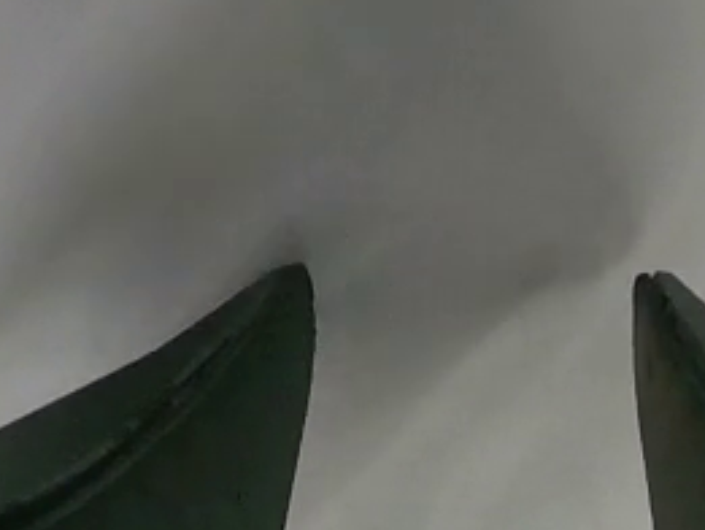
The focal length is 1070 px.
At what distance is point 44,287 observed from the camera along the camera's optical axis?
140 millimetres

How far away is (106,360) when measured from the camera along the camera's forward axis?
14.8cm

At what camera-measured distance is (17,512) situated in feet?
0.235

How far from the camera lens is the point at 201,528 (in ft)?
0.337

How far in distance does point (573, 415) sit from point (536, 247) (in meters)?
0.036

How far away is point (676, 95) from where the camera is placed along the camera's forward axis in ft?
0.445

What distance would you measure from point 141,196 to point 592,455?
88mm

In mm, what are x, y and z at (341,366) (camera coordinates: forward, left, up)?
(160, 1, -15)

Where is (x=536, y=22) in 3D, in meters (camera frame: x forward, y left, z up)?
(0.127, -0.023, 0.030)

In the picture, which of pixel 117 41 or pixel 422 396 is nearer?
pixel 117 41

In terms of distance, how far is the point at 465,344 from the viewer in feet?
0.529

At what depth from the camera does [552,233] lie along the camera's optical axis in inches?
5.87

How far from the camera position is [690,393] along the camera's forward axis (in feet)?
0.330

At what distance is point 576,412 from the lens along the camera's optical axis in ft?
0.563

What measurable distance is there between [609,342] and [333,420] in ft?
0.144

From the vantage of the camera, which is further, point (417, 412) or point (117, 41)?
point (417, 412)

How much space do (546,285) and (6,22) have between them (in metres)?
0.081

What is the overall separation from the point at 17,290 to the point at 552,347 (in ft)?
0.251

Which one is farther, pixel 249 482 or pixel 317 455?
pixel 317 455

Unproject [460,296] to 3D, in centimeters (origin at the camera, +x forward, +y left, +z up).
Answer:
(15.5, -1.6, -0.4)
